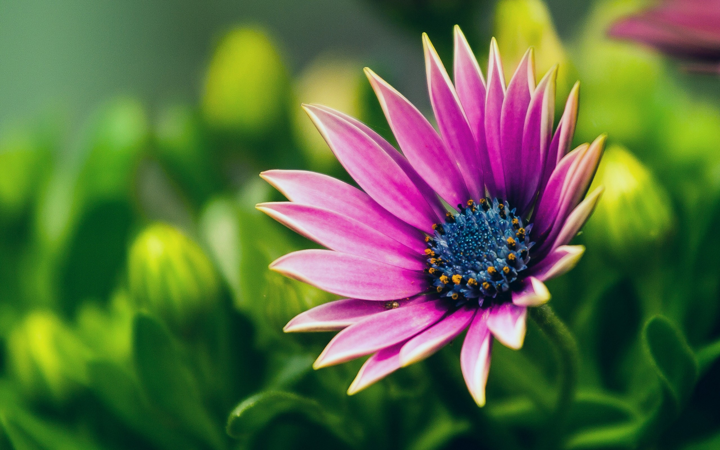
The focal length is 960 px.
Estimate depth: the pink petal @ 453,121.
The camera is 13.0 cm from the pink petal @ 453,121.

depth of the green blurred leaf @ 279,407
Around 13.9 cm.

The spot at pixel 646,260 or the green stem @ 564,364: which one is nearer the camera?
Should be the green stem @ 564,364.

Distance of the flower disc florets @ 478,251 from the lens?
14.3 cm.

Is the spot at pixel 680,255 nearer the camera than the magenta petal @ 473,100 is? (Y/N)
N

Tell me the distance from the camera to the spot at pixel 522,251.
Approximately 13.3 cm.

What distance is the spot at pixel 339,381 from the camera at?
It's about 15.7 cm away.

